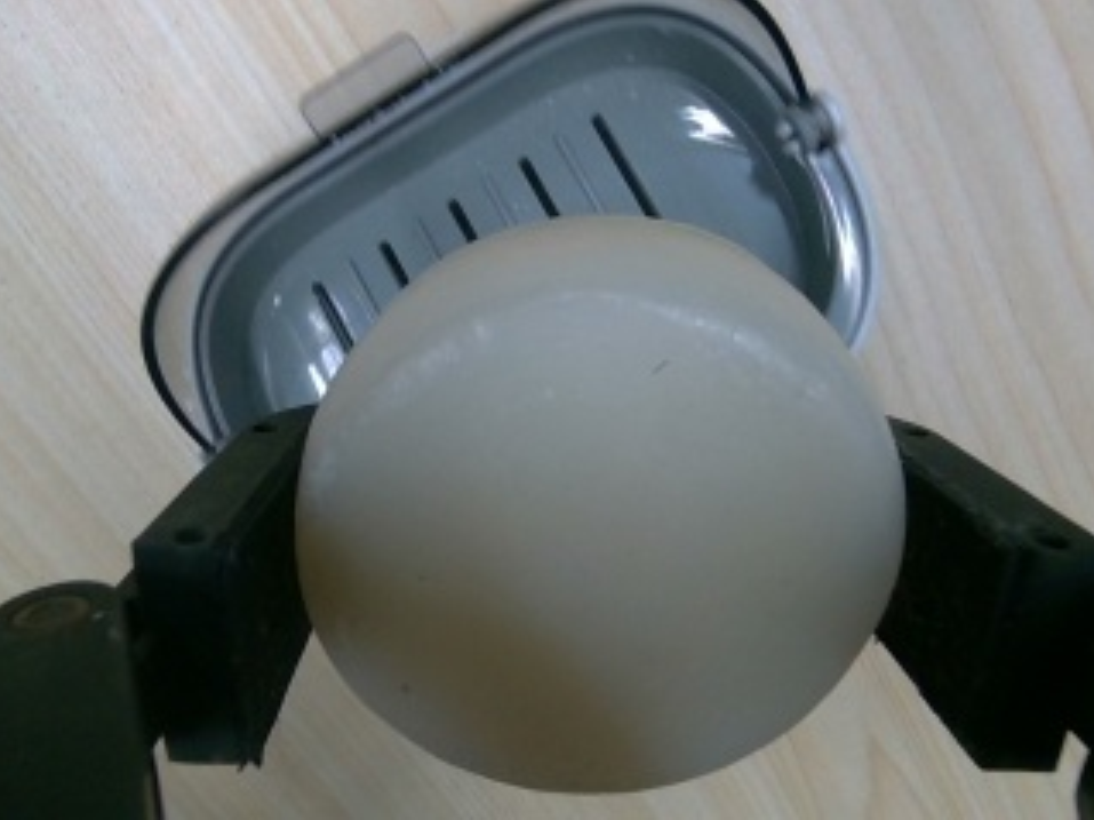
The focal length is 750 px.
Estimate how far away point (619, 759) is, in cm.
8.2
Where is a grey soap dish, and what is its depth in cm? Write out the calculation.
Position in the image: (629, 108)
Endpoints: (172, 260), (842, 149)
Apparent size = √((842 - 172)² + (260 - 149)²) = 679 px
Actual size ≈ 15.9 cm
Depth = focal length · actual size / apparent size = 750 · 15.9 / 679 = 17.6 cm
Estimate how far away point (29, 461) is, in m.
0.192
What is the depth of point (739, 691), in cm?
7.9
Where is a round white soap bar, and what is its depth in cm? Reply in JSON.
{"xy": [601, 488], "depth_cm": 7.1}
